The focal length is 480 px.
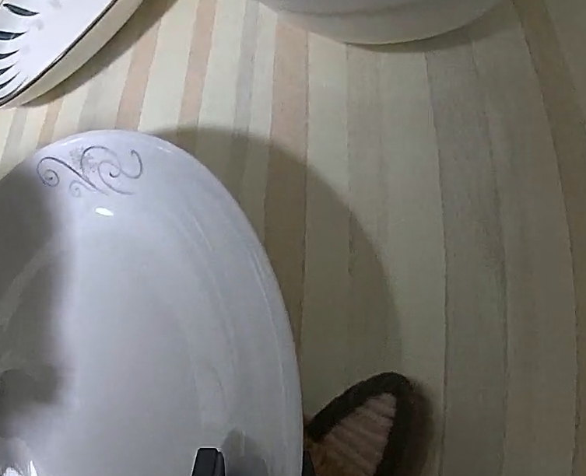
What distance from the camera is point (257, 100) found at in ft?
0.54

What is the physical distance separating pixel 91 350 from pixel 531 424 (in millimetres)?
138

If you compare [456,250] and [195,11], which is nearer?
[456,250]

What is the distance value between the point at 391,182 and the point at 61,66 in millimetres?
174

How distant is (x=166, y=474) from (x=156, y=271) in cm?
6.2

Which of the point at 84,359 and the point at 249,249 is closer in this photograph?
the point at 249,249

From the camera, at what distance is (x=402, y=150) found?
138 mm

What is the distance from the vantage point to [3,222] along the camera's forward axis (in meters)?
0.16

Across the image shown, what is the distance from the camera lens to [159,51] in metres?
0.20

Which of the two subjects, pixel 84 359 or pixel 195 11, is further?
pixel 195 11

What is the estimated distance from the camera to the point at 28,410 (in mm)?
155

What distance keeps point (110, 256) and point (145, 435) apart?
0.200ft

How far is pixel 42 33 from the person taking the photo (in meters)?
0.26

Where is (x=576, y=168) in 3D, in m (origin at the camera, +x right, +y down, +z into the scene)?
(0.079, -0.023, 0.117)

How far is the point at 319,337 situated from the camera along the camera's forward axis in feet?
0.43

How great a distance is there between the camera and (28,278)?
166mm

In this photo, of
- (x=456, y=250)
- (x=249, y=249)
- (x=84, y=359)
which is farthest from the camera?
(x=84, y=359)

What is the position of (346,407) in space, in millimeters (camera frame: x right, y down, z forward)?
(15, 44, 120)

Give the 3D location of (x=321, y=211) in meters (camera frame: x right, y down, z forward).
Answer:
(0.008, -0.008, 0.142)

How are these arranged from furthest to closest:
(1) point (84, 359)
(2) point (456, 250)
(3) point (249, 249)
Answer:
1. (1) point (84, 359)
2. (2) point (456, 250)
3. (3) point (249, 249)

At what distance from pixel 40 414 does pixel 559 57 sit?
22.1cm

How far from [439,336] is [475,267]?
0.02 meters

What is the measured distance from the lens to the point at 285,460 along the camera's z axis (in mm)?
84
